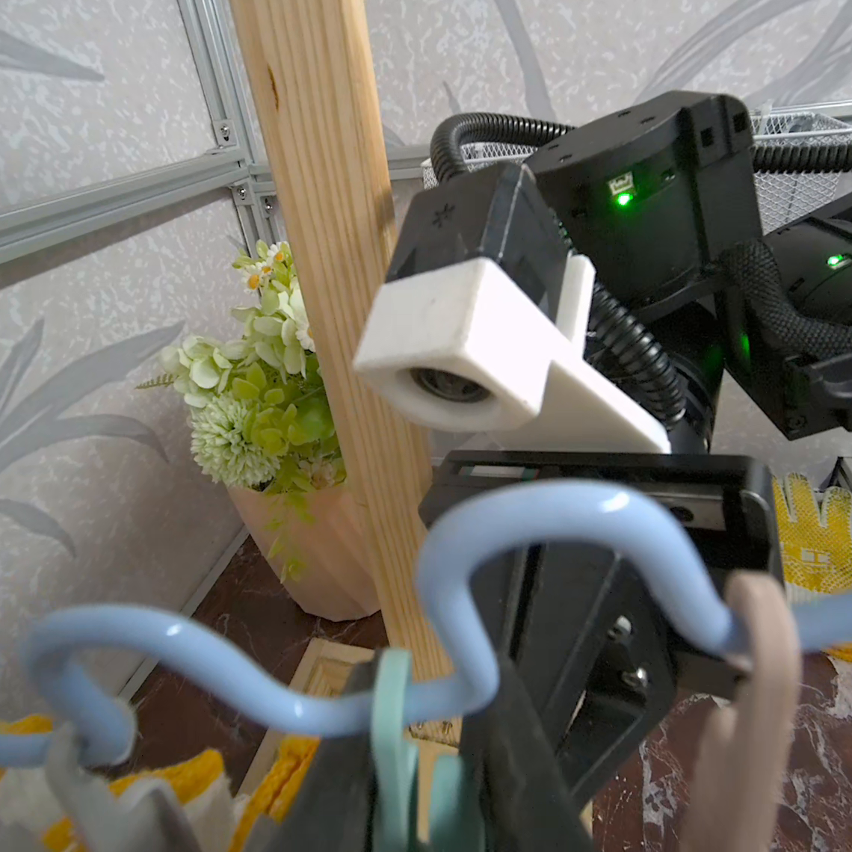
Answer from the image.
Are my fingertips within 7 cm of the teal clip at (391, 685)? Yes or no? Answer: Yes
